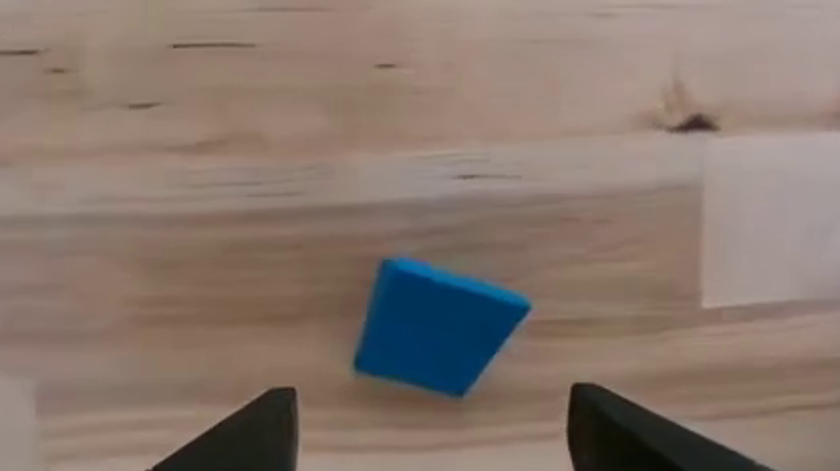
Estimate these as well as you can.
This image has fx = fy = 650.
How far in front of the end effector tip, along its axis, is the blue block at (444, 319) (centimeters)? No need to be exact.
Roughly 4 cm.
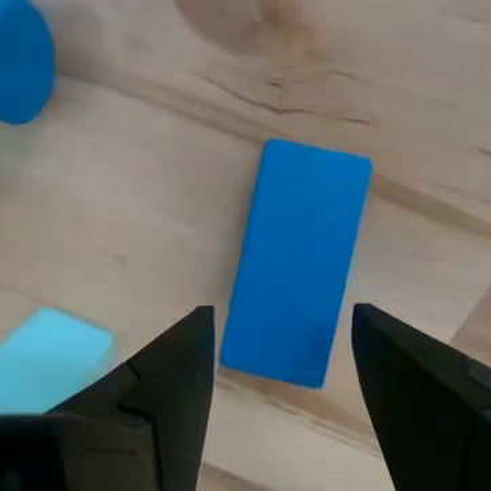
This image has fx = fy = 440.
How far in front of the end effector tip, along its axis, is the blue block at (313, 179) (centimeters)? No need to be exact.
Roughly 2 cm.
